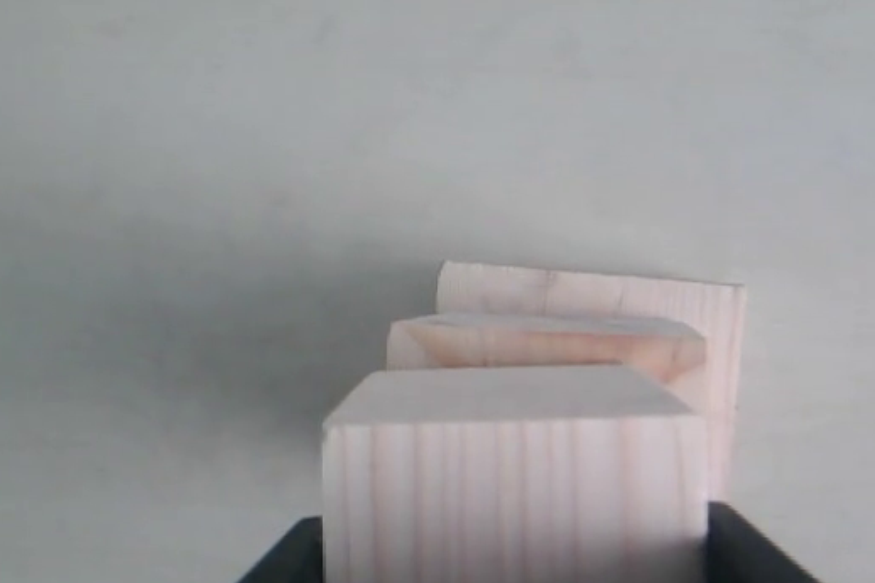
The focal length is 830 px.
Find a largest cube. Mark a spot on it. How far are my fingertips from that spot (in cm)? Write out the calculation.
Where the fingertips would meet: pixel (510, 575), depth ≈ 12.0 cm
Largest cube: pixel (514, 514), depth ≈ 10.3 cm
Ahead = object depth − fingertip depth = 10.3 − 12.0 = -1.7 cm
Right of the fingertips ≈ 0.0 cm
Down from the fingertips ≈ -1.2 cm
Straight-line distance = √(ahead² + right² + down²) = √((-1.7)² + 0.0² + (-1.2)²) = 2.1 cm
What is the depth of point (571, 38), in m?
0.288
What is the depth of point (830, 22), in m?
0.273
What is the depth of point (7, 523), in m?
0.340
